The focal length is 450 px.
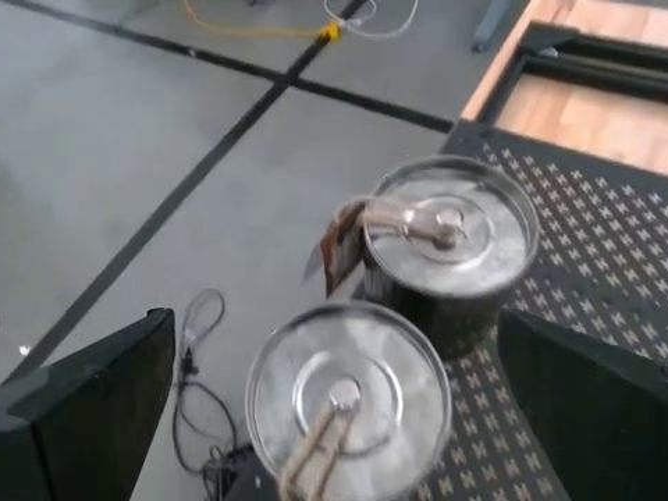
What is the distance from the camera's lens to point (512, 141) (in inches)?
13.66

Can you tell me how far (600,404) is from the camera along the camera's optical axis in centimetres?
7.9

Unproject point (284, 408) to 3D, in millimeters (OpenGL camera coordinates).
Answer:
(-19, -59, -168)

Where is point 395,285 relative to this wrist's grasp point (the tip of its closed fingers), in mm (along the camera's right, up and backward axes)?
(24, 5, -85)

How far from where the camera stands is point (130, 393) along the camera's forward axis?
0.260 ft

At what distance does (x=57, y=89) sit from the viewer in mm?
2081

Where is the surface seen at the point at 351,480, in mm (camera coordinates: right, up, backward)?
(6, -79, -153)

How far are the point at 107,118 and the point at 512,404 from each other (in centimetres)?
211.9

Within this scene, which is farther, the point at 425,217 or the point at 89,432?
the point at 425,217

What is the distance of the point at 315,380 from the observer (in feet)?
0.565

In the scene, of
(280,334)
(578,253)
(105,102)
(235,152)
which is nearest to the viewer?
(280,334)

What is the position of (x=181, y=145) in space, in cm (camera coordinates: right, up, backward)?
(-62.3, 42.8, -179.6)

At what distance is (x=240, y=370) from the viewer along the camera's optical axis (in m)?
1.265

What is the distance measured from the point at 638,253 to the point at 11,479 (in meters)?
0.324

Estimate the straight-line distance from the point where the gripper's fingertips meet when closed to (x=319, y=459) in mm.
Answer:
70

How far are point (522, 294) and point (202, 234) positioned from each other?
1.392 metres

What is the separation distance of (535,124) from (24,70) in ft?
8.458

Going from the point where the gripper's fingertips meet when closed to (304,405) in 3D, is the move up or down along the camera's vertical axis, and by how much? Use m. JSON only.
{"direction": "down", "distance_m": 0.038}

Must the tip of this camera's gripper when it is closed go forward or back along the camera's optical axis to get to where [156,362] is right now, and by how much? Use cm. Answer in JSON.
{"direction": "back", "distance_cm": 2.0}

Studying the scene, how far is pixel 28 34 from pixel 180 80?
3.693 feet

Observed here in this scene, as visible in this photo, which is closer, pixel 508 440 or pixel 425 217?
pixel 425 217

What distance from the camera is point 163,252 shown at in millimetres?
1514

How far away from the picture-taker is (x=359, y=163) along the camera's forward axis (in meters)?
1.668

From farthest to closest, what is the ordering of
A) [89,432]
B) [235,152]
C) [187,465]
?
[235,152], [187,465], [89,432]

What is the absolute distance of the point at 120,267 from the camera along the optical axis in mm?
1492

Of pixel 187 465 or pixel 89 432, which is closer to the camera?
pixel 89 432

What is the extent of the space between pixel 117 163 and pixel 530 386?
1.949 meters
